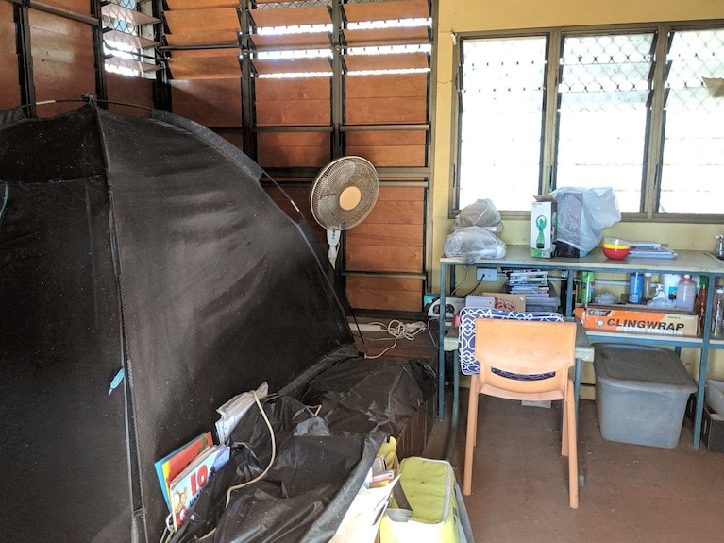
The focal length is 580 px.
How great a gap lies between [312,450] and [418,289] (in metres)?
1.98

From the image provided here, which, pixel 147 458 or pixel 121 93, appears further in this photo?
pixel 121 93

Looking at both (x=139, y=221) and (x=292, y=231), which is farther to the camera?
(x=292, y=231)

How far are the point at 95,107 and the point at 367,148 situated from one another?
1900 mm

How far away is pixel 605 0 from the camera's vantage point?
10.3ft

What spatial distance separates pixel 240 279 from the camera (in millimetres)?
2286

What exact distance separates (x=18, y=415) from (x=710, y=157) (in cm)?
343

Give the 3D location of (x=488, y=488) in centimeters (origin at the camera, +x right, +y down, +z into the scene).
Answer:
(56, 96, 257)

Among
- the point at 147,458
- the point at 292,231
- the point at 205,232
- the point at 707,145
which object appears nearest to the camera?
the point at 147,458

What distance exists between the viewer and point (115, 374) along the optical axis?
1667 millimetres

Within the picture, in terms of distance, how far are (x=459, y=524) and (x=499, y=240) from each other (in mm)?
1568

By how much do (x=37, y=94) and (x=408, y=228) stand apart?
2.14 meters

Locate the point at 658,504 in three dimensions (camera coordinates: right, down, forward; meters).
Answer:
(1.24, 0.98, 2.46)

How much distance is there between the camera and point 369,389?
2.50 meters

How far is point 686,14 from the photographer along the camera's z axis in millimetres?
3074

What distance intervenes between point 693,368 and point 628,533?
4.63ft

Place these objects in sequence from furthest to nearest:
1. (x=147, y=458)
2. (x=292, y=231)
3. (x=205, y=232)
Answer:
(x=292, y=231) > (x=205, y=232) > (x=147, y=458)

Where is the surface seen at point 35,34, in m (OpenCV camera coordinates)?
(-1.61, -1.17, 2.84)

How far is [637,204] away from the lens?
3.30 meters

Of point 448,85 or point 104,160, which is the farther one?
point 448,85

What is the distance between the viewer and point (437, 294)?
3604mm

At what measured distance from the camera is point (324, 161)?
12.2 feet

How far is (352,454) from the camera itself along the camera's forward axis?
1774mm
